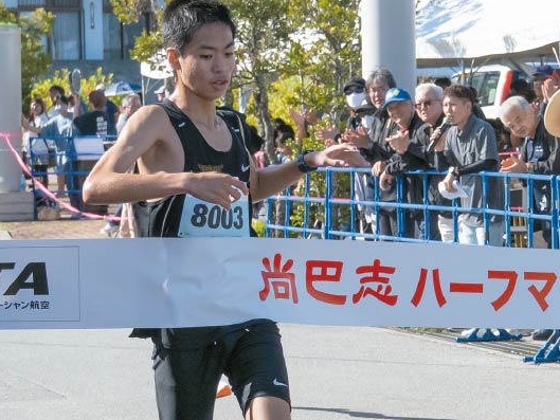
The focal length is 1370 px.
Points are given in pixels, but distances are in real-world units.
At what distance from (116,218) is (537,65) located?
1006cm

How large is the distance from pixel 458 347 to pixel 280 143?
283 inches

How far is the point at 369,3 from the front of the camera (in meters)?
13.4

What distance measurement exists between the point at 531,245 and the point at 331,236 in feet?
8.50

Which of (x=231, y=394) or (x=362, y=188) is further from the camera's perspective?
(x=362, y=188)

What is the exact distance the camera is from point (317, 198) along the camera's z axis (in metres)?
11.7

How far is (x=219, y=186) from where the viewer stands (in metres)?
4.27

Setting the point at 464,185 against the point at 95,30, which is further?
the point at 95,30

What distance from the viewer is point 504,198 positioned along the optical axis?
32.9 feet

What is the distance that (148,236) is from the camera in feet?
16.6

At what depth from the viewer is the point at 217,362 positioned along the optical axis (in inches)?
182

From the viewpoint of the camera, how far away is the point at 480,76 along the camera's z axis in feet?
84.0

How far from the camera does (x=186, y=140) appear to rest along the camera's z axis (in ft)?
15.4

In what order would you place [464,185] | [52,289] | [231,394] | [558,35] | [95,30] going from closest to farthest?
[52,289]
[231,394]
[464,185]
[558,35]
[95,30]

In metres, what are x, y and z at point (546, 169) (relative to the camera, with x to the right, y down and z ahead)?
(1.95, -0.29, 10.02)

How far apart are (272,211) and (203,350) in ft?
31.7

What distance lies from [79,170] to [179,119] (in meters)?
15.9

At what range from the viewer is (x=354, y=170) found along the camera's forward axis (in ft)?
36.5

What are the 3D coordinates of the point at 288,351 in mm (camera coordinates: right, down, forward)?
(59, 995, 9607)

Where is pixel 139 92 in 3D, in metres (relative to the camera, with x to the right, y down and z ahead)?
(-3.59, -3.00, 34.91)

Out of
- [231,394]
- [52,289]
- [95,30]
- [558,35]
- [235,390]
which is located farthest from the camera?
[95,30]

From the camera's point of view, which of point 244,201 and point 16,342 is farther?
point 16,342

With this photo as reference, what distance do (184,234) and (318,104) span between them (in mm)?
10518
